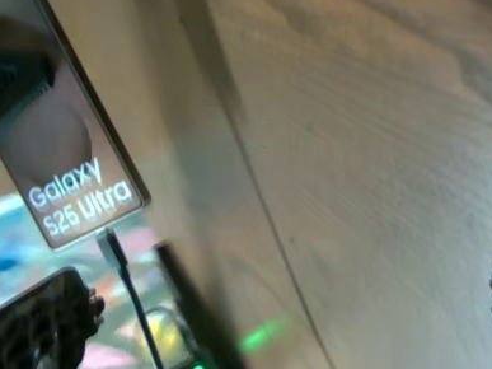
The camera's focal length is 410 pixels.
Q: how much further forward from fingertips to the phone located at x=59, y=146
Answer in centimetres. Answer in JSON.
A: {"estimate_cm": 13.3}
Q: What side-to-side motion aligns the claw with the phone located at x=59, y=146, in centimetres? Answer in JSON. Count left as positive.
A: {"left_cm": 12.3}
